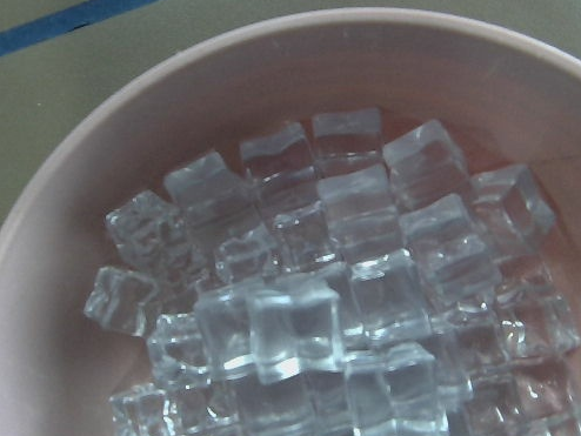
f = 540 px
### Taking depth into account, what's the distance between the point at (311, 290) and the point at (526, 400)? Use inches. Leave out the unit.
3.2

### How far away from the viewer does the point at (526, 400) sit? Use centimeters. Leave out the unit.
18.1

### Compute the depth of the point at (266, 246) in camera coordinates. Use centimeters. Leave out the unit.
18.3

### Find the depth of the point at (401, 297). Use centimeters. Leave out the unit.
17.6

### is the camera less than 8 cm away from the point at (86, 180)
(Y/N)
N

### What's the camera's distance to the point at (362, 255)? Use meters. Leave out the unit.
0.179

